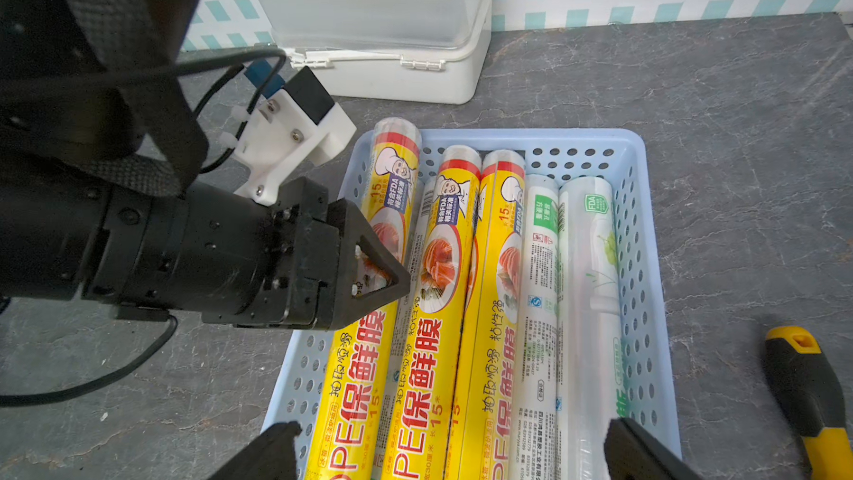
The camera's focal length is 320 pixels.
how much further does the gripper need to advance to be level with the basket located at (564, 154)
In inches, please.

approximately 10 in

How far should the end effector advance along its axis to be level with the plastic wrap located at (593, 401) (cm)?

approximately 10 cm

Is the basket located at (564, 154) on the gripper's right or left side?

right

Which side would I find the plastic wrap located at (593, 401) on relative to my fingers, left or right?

right

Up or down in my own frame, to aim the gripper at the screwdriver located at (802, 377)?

down

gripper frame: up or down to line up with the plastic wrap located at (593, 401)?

down

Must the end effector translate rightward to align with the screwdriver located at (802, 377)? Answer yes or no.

yes

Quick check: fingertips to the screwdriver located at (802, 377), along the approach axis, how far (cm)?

approximately 11 cm

